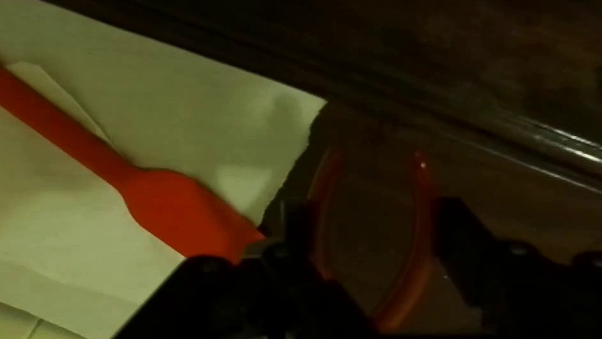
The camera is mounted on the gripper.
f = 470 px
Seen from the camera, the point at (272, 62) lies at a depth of 8.4 inches.
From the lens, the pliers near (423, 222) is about 6.7 inches away.
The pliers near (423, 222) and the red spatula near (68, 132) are 7.4 inches apart.
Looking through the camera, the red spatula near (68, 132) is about 9.7 inches away.
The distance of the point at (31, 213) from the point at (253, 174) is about 5.7 inches.
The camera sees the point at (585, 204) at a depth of 9.2 inches.
